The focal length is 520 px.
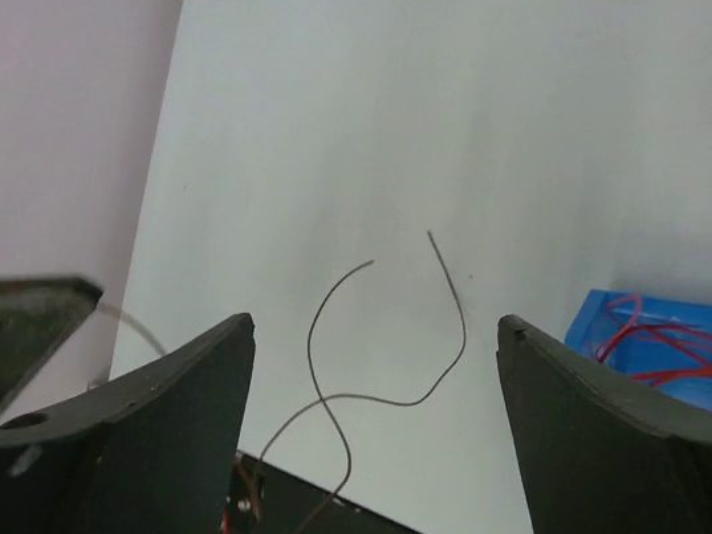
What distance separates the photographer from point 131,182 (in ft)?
2.862

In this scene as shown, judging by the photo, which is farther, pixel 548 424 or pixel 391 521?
pixel 391 521

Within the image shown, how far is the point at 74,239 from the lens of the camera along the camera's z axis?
0.811 m

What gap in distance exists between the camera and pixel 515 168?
0.482 metres

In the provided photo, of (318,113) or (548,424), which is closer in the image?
(548,424)

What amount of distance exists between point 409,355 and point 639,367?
21.2cm

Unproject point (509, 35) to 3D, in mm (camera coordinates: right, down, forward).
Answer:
(152, -230, 503)

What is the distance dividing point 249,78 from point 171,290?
1.060ft

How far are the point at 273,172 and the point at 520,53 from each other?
0.332 m

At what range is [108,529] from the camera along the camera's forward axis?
0.075 m

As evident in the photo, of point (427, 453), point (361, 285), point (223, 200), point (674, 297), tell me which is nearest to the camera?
point (674, 297)

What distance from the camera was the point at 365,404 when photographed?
1.788ft

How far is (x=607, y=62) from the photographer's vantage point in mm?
444

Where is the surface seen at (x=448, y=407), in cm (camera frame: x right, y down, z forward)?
(8.8, 13.3, 49.0)

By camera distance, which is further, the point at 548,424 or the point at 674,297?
the point at 674,297

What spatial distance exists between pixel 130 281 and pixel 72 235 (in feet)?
0.360

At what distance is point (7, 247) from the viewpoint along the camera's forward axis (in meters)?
0.742

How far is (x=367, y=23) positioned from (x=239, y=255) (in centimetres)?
33.1

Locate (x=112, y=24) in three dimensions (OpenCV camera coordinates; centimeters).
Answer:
(-38.0, -37.9, 81.5)

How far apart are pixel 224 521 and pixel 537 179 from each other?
1.732ft

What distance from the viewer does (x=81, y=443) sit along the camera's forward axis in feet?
0.223

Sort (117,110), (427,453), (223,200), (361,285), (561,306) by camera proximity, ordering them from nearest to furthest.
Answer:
(561,306) → (427,453) → (361,285) → (223,200) → (117,110)

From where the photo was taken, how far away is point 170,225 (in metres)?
0.788
